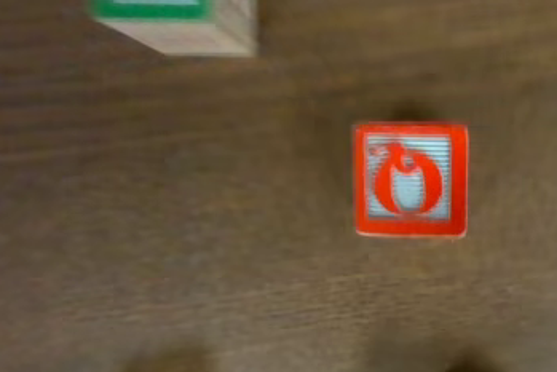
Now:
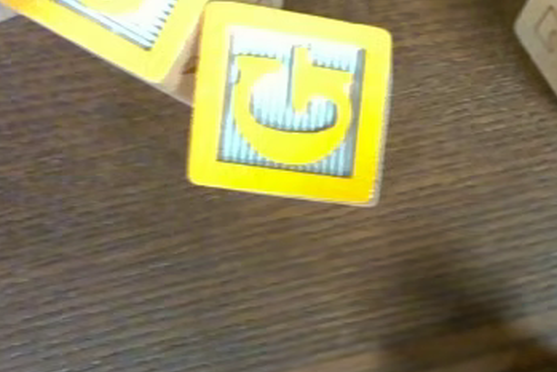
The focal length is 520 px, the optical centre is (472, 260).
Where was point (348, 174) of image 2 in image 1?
moved
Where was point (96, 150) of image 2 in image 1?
out of view
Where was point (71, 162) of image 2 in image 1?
out of view
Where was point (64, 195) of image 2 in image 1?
out of view
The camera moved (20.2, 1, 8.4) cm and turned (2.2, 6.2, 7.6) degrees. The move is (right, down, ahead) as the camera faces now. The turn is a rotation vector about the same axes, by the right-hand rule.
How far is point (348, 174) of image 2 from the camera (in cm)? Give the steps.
In image 1: it moved, so can't triangulate
Depth: about 9.1 cm
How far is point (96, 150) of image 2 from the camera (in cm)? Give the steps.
In image 1: out of view, so can't triangulate
Depth: about 11.2 cm
